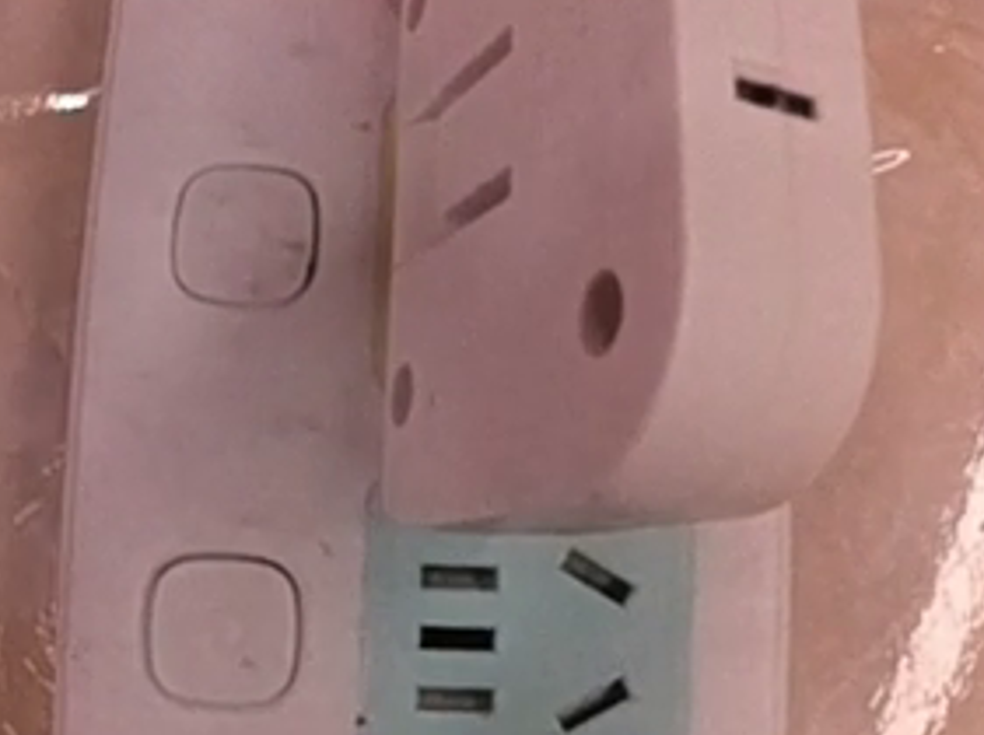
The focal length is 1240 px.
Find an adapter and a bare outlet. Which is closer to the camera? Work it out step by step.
Adapter: pixel (625, 120), depth: about 8.3 cm
Bare outlet: pixel (520, 663), depth: about 12.3 cm
Comparison: 8.3 < 12.3
Closer: adapter
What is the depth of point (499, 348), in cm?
9.6
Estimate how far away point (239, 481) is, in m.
0.126
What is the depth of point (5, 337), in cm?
15.9
